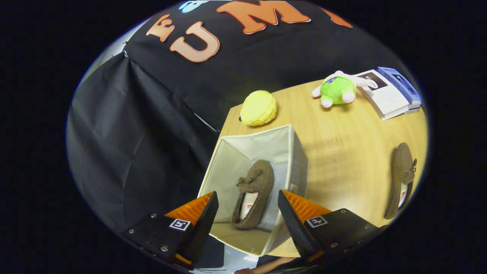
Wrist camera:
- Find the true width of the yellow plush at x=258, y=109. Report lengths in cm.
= 15.0
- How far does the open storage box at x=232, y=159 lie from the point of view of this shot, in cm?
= 31.2
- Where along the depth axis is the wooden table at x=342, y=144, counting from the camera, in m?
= 0.277
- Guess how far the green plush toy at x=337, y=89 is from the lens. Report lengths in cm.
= 26.5
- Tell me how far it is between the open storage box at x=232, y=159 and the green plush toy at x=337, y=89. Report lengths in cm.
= 38.4
